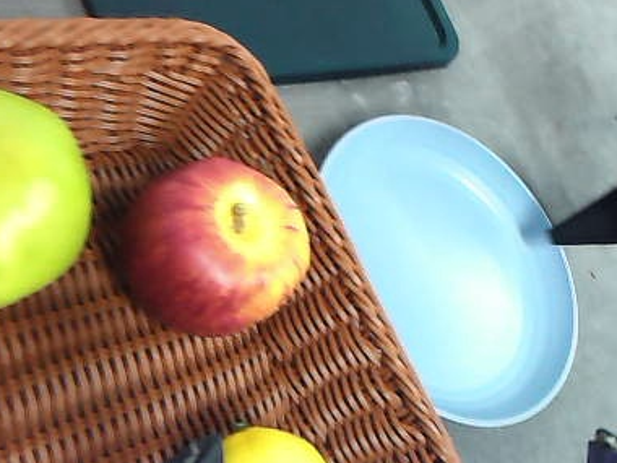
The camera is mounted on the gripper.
To centre the apple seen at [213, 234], which direction would be counterproductive to pan, left or right? -> Right.
Which way should the basket seen at [65, 395] slide to reach the farther side edge of the photo, left or right? -> Right.
If you cut the photo in half but wanted to keep the plate seen at [448, 229], which half would you throw away, left or right? -> Left.
Which image direction, left or right, takes a centred tool toward the apple? -> Left.
